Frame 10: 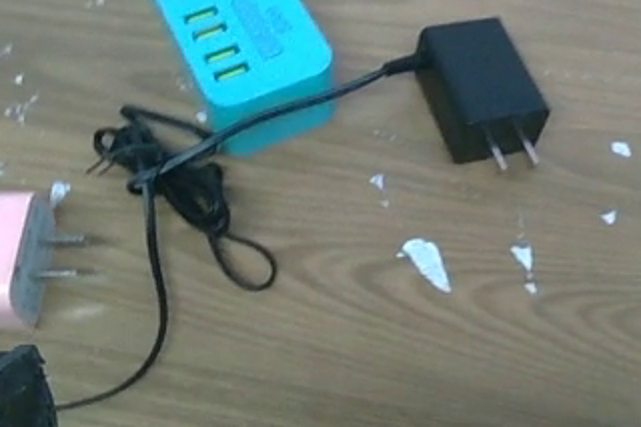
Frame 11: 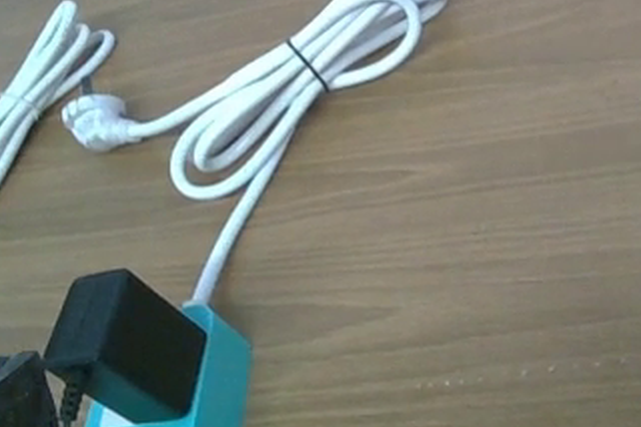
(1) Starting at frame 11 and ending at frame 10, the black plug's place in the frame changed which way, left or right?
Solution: right
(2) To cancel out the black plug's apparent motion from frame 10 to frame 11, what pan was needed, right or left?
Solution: left
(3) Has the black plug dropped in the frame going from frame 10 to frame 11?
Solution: yes
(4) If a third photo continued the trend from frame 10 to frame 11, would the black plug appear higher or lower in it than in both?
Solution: lower
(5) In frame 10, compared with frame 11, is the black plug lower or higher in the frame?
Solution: higher
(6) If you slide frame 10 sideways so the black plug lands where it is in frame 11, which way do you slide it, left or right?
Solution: left
